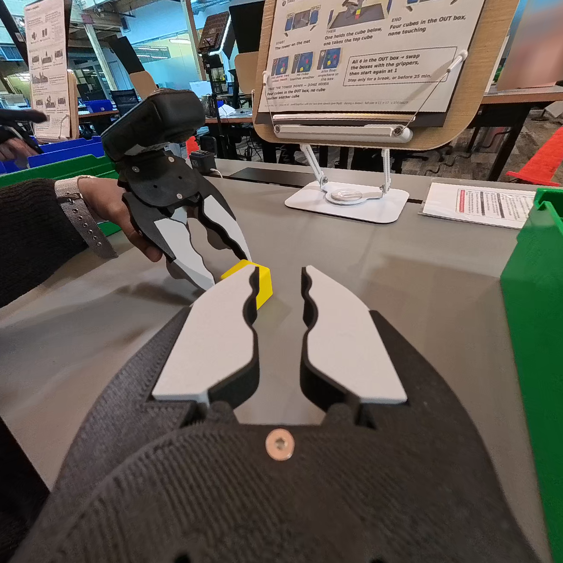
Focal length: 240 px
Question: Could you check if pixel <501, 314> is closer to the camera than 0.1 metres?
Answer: No

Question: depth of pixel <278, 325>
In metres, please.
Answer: The depth is 0.255 metres.

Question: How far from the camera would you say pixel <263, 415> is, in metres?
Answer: Estimated at 0.187 metres.

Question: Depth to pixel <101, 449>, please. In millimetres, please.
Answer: It's about 52 millimetres away.

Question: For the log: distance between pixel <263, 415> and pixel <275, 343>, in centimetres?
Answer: Just about 6.8 centimetres.

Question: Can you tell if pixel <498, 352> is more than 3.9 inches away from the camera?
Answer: Yes

